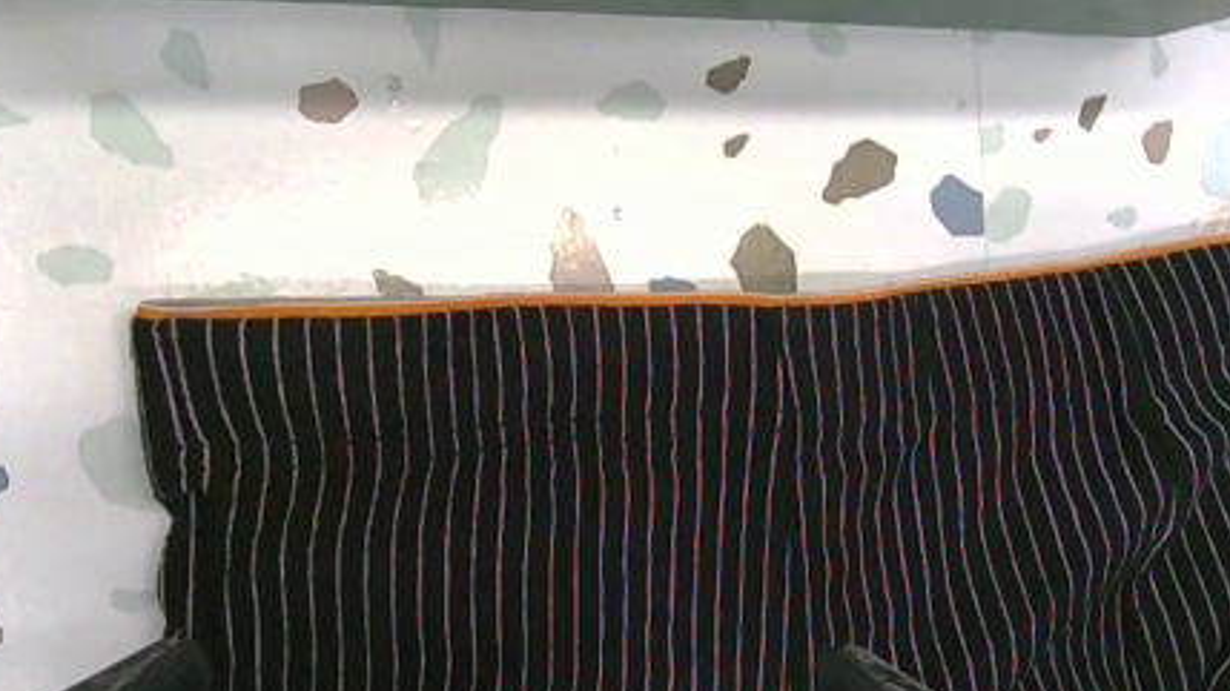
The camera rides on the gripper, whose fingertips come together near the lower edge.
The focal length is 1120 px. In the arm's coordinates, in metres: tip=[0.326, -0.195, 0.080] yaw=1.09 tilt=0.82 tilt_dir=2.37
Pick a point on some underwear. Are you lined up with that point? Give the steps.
Underwear: at (517, 563)
Going straight down, the gripper lands at: (422, 596)
Gap right in the picture ≈ 0.019 m
Gap up in the picture ≈ 0.005 m
Picture right, in the arm's axes = (cos(yaw), sin(yaw)) = (cos(1.09), sin(1.09)) = (0.462, 0.887)
Picture up, in the arm's axes = (-sin(yaw), cos(yaw)) = (-0.887, 0.462)
Move = gap right × picture right + gap up × picture up = 0.019 × (0.462, 0.887) + 0.005 × (-0.887, 0.462) = (0.004, 0.019) m
Target = tip + move = (0.326, -0.195) + (0.004, 0.019) = (0.330, -0.176) m
Length of the move = √(0.004² + 0.019²) = 0.019 m
Lined up (within 0.02 m)? 0.019 < 0.02, so yes
